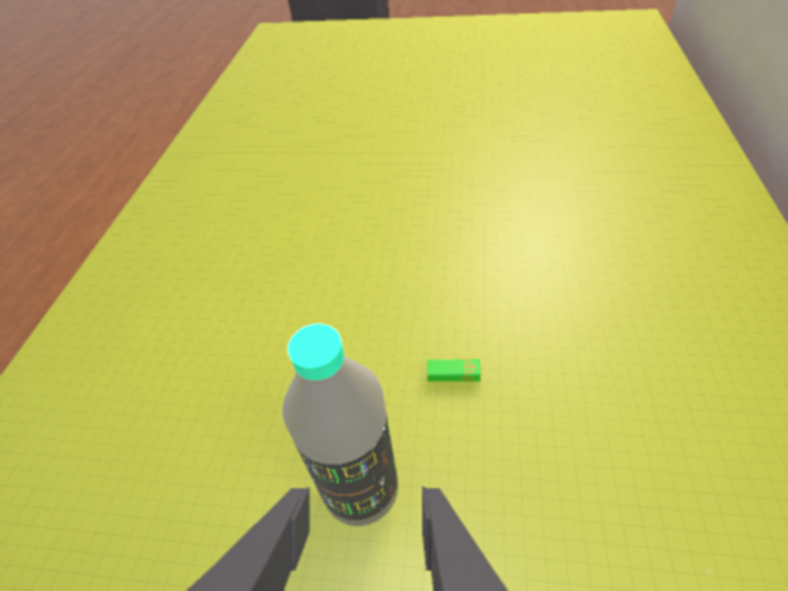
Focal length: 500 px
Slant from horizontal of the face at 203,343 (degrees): 0 deg
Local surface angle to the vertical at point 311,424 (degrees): 26 deg
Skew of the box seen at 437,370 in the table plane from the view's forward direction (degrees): 83 deg
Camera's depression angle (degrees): 48 deg
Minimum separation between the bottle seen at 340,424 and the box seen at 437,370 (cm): 8.6 centimeters
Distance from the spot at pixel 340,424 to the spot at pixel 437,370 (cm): 20.6 centimeters
